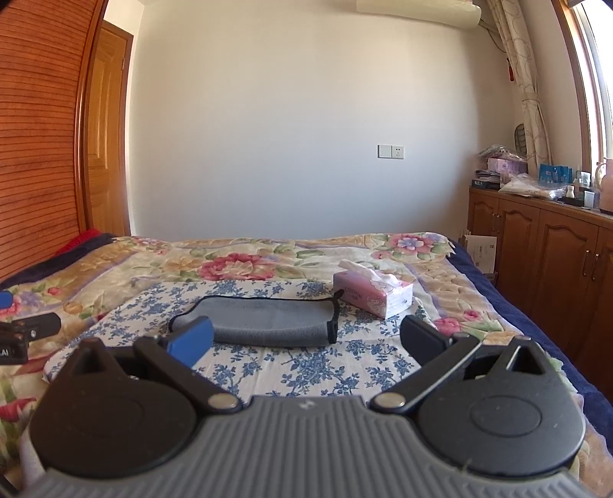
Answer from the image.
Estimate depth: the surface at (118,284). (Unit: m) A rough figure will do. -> approximately 0.72 m
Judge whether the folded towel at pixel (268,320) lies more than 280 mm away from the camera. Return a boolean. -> true
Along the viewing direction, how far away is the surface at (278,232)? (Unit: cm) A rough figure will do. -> approximately 191 cm
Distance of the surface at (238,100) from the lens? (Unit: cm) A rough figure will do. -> approximately 167 cm
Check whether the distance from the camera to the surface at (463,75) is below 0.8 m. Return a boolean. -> false
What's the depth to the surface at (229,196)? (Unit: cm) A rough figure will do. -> approximately 186 cm
